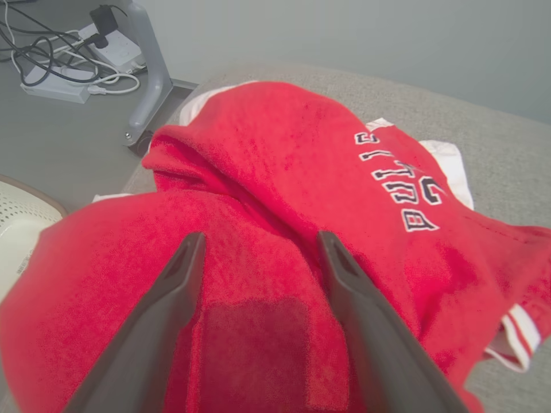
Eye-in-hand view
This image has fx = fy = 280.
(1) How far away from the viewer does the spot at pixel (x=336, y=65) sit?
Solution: I'd say 513 mm.
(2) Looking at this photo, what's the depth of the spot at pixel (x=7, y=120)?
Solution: The camera is 689 mm from the spot at pixel (x=7, y=120).
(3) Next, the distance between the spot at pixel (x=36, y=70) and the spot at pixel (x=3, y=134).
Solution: Around 223 mm, point to point.
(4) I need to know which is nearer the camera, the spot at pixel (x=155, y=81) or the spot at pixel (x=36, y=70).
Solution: The spot at pixel (x=155, y=81) is the nearer one.
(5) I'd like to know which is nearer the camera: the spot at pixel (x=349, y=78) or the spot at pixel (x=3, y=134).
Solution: The spot at pixel (x=349, y=78) is in front.
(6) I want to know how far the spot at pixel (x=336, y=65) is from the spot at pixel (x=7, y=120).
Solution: Looks like 829 mm.
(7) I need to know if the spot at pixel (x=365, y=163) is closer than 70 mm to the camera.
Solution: No.
